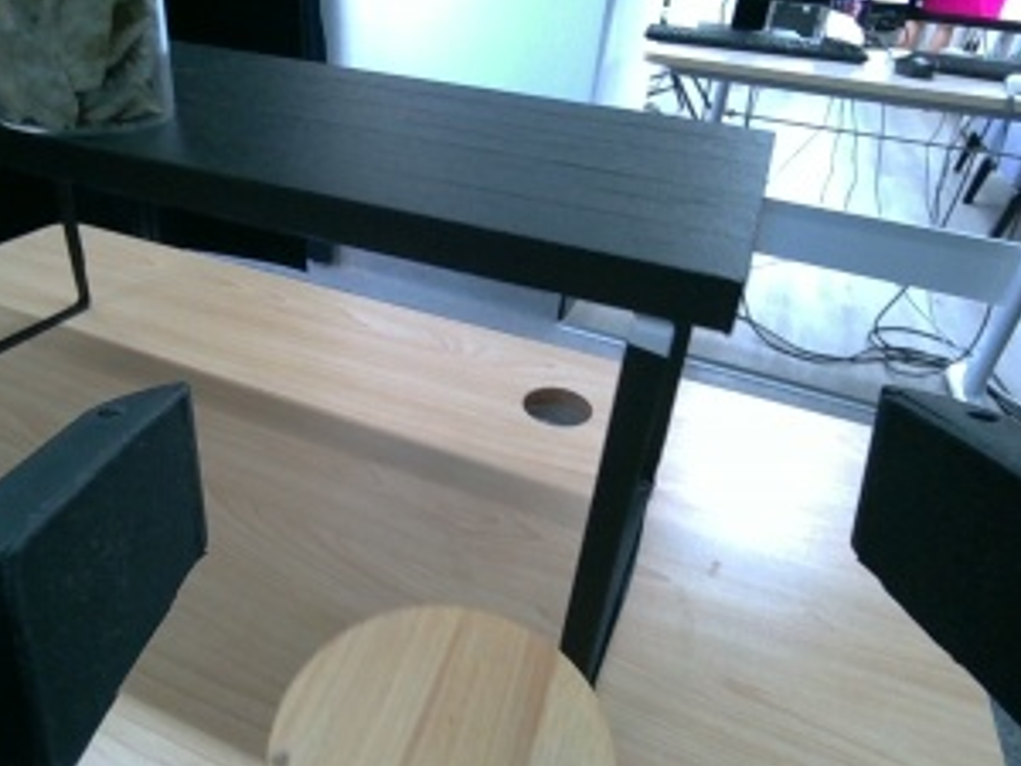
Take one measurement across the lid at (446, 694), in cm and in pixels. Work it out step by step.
Actual size ≈ 6.4 cm
Opposite edges: (284, 694), (593, 694)
Size in the image = 593 − 284 = 309 px
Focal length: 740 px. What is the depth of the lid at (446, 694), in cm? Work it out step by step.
Distance = focal length × actual size / size in the image = 740 × 6.4 / 309 = 15.3 cm
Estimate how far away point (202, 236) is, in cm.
176.4
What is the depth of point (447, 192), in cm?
23.5
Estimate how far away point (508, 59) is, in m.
1.71
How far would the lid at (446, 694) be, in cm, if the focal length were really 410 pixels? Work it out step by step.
Distance = focal length × actual size / size in the image = 410 × 6.4 / 309 = 8.5 cm
